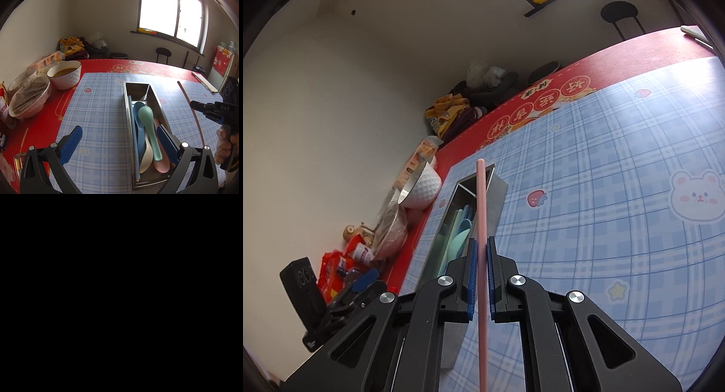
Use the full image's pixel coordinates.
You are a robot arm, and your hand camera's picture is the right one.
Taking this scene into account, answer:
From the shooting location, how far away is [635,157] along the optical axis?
136mm

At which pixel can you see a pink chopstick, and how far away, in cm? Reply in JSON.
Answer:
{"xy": [481, 193], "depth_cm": 13.3}

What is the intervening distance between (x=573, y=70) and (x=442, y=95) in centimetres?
103.5

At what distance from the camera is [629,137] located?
0.149m

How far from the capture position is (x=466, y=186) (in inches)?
12.64

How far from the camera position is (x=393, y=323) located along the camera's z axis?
0.060m

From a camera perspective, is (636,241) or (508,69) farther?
(508,69)

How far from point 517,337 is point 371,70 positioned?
1343mm

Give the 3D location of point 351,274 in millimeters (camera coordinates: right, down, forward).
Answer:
(-435, 250, 481)

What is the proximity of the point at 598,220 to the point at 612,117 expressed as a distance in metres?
0.147

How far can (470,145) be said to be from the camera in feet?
1.706

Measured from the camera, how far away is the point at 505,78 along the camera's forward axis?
2.885 feet

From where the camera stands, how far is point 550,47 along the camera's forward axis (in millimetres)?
759

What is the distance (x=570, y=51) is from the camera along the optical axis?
2.392ft

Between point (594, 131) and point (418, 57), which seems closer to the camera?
point (594, 131)

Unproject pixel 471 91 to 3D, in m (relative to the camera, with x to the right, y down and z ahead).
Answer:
(-0.051, -0.620, 0.927)

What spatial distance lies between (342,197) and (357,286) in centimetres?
59.7

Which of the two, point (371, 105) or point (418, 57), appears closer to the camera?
point (371, 105)
